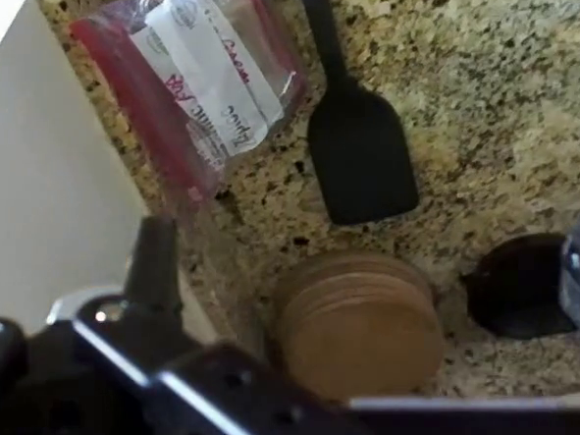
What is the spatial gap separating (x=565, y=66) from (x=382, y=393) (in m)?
0.42

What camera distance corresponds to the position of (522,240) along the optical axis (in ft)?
2.72

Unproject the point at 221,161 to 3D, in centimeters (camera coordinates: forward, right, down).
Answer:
(64.0, -6.2, -5.0)

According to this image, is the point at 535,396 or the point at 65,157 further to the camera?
the point at 535,396

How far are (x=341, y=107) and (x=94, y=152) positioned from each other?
0.829ft

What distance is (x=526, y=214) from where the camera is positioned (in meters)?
0.80

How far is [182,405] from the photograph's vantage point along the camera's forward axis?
90 millimetres

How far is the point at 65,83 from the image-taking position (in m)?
0.53

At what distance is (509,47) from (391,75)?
107 millimetres

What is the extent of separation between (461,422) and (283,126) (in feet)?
2.04

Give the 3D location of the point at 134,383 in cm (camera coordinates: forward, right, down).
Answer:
(9.9, -2.1, 2.3)

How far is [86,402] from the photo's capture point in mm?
114

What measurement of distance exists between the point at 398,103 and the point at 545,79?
5.32 inches

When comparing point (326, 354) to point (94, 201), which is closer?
point (94, 201)

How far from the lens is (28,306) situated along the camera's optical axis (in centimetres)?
41.1

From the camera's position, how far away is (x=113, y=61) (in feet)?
1.78

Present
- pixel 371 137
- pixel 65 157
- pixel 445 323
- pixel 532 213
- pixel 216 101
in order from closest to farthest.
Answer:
pixel 65 157
pixel 216 101
pixel 371 137
pixel 532 213
pixel 445 323

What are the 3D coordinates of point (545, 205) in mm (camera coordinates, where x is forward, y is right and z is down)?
(799, 274, -13)

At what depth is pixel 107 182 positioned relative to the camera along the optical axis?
56.7 centimetres

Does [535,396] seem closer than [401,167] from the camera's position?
No

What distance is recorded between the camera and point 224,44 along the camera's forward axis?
0.57 meters

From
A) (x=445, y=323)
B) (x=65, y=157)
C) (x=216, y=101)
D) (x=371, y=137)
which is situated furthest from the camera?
(x=445, y=323)

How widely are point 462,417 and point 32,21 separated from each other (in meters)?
0.47
